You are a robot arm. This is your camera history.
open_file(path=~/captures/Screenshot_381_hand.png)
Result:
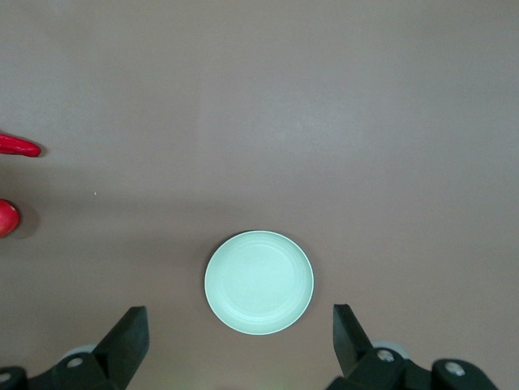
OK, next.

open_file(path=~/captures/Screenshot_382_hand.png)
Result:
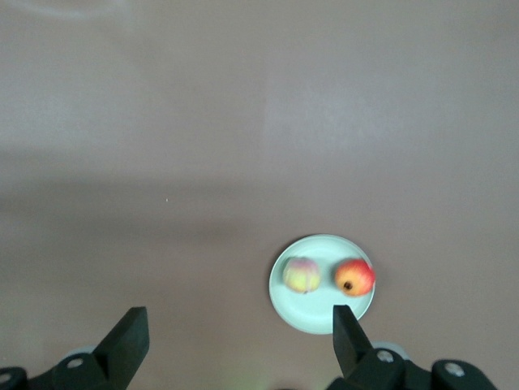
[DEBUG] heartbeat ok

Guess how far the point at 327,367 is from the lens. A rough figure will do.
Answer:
73 centimeters
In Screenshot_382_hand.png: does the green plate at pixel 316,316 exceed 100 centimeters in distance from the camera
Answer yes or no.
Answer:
no
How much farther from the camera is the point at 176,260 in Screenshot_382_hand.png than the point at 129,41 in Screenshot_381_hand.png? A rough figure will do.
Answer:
11 centimeters
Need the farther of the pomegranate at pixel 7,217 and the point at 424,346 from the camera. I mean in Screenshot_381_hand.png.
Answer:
the point at 424,346
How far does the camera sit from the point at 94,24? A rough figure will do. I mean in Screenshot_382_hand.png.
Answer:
64 centimeters
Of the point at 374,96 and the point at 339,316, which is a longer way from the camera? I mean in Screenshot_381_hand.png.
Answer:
the point at 374,96
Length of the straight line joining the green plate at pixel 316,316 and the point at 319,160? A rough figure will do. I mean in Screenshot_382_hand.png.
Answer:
35 centimeters
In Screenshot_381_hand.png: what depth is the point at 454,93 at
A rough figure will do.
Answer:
62 centimeters
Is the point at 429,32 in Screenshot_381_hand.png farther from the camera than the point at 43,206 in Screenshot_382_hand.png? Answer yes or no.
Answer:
no
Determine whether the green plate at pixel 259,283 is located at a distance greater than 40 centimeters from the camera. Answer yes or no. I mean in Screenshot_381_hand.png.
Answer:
yes
